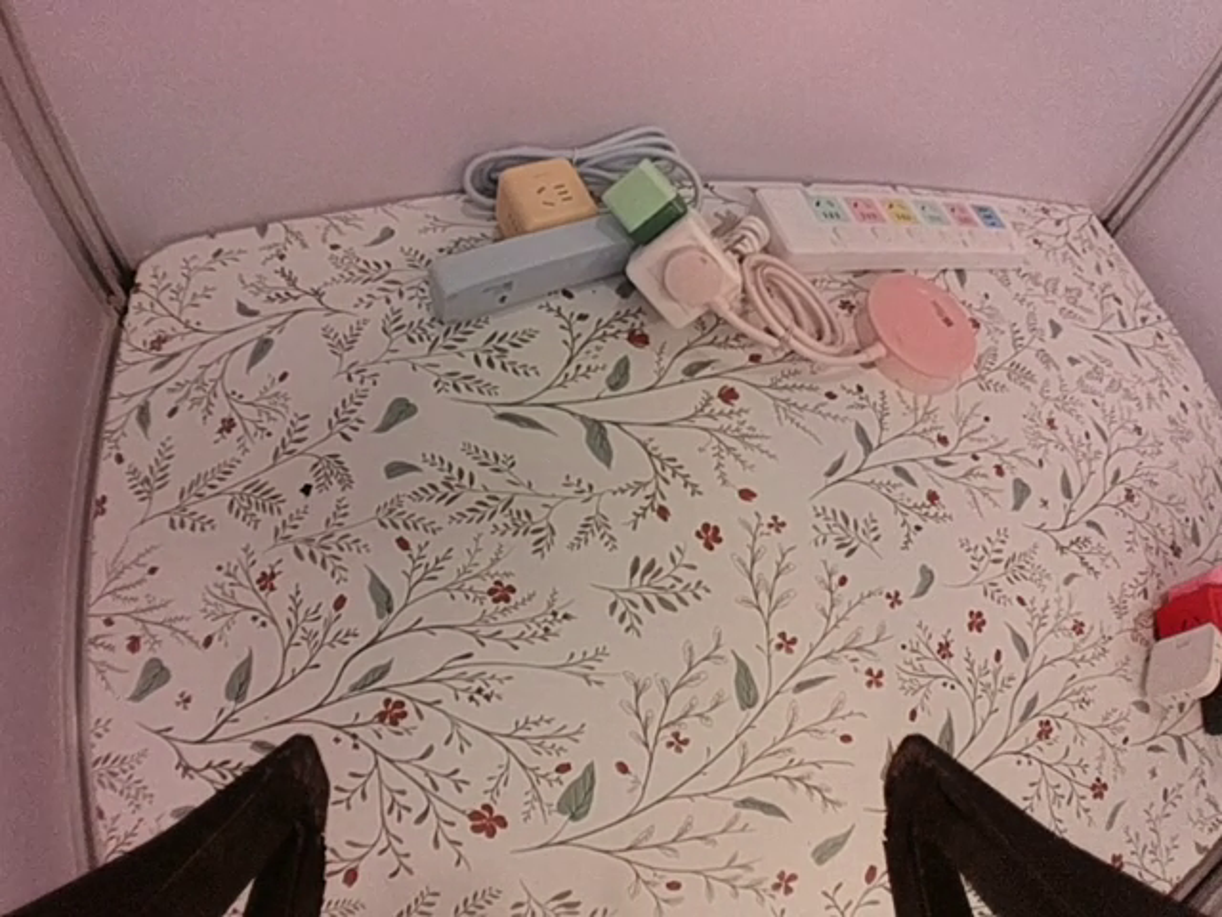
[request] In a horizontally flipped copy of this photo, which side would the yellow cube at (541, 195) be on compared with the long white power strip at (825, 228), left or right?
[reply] right
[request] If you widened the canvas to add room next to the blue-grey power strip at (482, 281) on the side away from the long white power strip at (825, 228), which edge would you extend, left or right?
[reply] left
